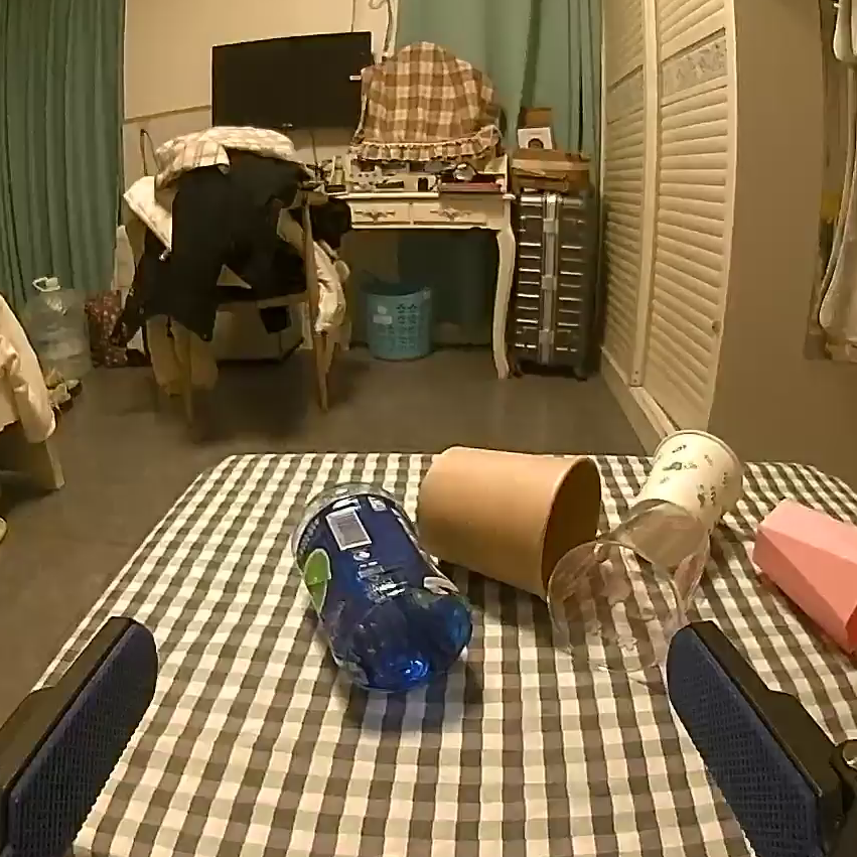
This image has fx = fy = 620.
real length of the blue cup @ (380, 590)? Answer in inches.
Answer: ~4.4 in
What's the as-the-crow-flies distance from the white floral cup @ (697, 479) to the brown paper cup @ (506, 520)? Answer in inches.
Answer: ~5.6 in
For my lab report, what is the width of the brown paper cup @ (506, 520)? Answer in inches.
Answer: ~2.9 in
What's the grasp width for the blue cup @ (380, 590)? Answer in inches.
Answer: ~2.4 in
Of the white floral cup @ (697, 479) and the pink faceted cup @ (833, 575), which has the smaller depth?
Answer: the pink faceted cup
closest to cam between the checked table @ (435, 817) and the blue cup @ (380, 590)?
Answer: the checked table
